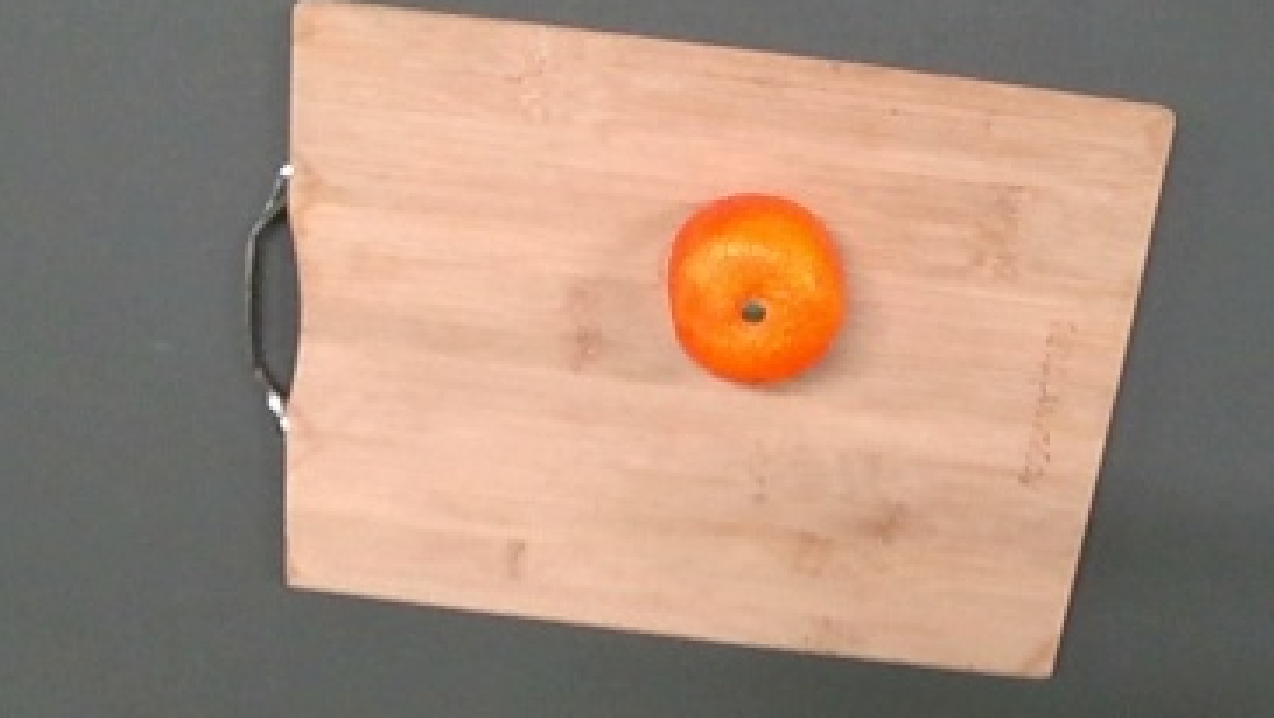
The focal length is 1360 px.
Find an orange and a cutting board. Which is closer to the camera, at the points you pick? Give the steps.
Orange: at (757, 274), depth: about 47.1 cm
Cutting board: at (509, 446), depth: about 55.2 cm
Depths: 47.1 < 55.2
Closer to the camera: orange
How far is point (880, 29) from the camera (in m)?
0.51
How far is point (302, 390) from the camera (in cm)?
54.8
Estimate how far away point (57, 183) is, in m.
0.53
